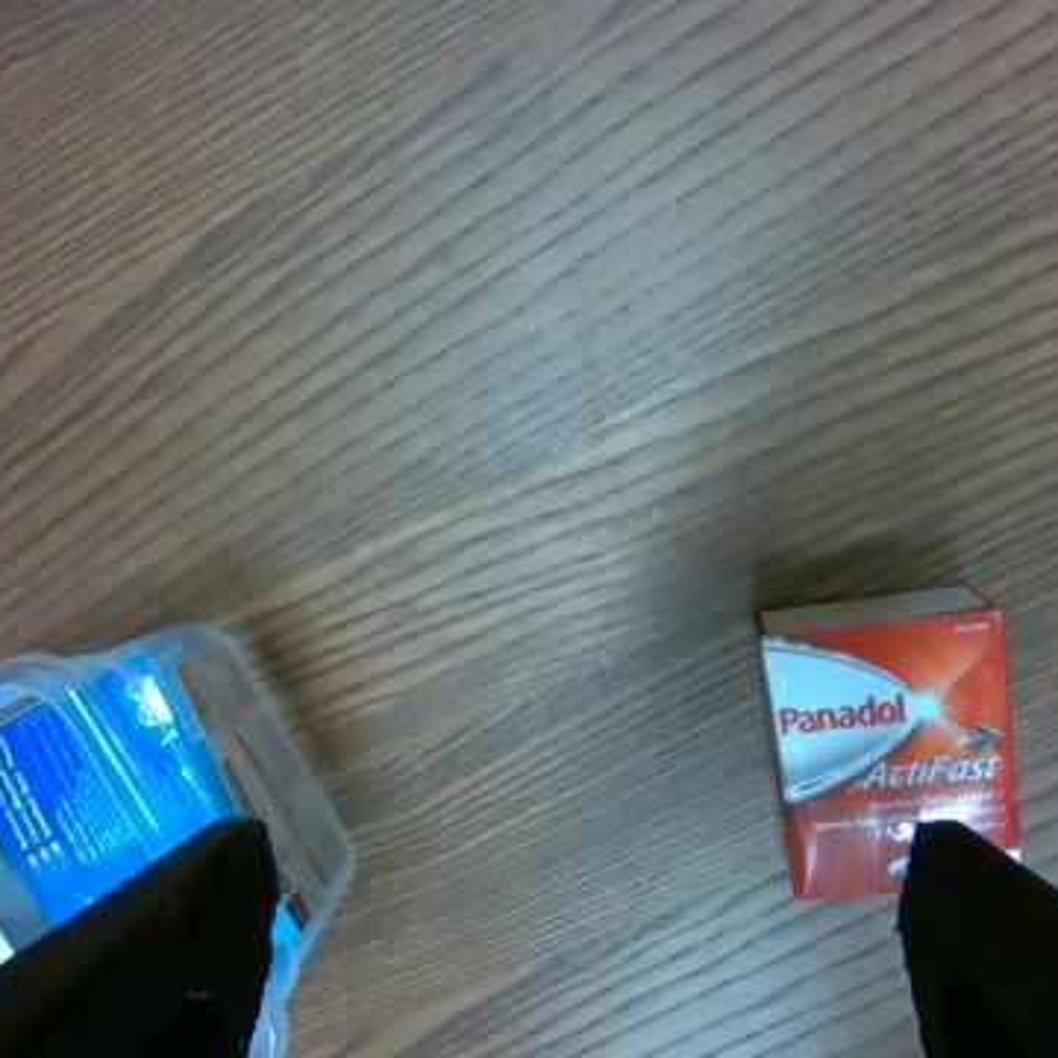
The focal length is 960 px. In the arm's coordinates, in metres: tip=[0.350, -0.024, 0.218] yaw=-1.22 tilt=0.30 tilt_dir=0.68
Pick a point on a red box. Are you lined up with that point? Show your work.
Red box: pixel (886, 665)
Spot straight below the gripper: (644, 531)
Error right in the image ≈ 0.074 m
Error up in the image ≈ -0.034 m
Image right, in the arm's axes = (cos(yaw), sin(yaw)) = (cos(-1.22), sin(-1.22)) = (0.344, -0.939)
Image up, in the arm's axes = (-sin(yaw), cos(yaw)) = (0.939, 0.344)
Move = error right × image right + error up × image up = 0.074 × (0.344, -0.939) + (-0.034) × (0.939, 0.344) = (-0.006, -0.081) m
New position = tip + move = (0.350, -0.024) + (-0.006, -0.081) = (0.344, -0.105) m
Length of the move = √((-0.006)² + (-0.081)²) = 0.081 m
Lined up (within 0.02 m)? 0.081 ≥ 0.02, so no
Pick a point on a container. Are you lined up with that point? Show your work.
Container: pixel (4, 803)
Spot straight below the gripper: (644, 531)
Error right in the image ≈ -0.213 m
Error up in the image ≈ -0.093 m
Image right, in the arm's axes = (cos(yaw), sin(yaw)) = (cos(-1.22), sin(-1.22)) = (0.344, -0.939)
Image up, in the arm's axes = (-sin(yaw), cos(yaw)) = (0.939, 0.344)
Move = error right × image right + error up × image up = -0.213 × (0.344, -0.939) + (-0.093) × (0.939, 0.344) = (-0.161, 0.168) m
New position = tip + move = (0.350, -0.024) + (-0.161, 0.168) = (0.189, 0.144) m
Length of the move = √((-0.161)² + 0.168²) = 0.233 m
Lined up (within 0.02 m)? 0.233 ≥ 0.02, so no
